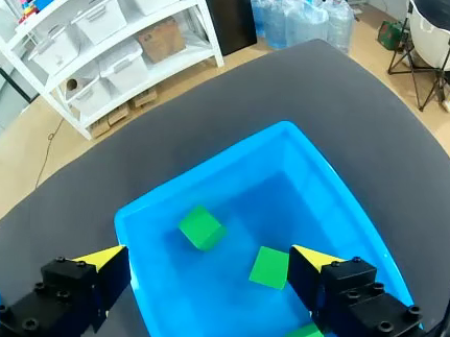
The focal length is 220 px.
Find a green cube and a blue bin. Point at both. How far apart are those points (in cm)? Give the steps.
Green cube: at (199, 226), depth ≈ 18.9 cm
Blue bin: at (217, 326), depth ≈ 16.7 cm
Offset across the image ≈ 9.5 cm
Depth offset = 18.9 - 16.7 = 2.2 cm
Distance = √(offset across the image² + depth offset²) = √(9.5² + 2.2²) = 9.8 cm
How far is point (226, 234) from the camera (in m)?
0.207
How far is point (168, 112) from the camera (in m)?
0.314
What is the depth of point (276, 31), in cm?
125.1
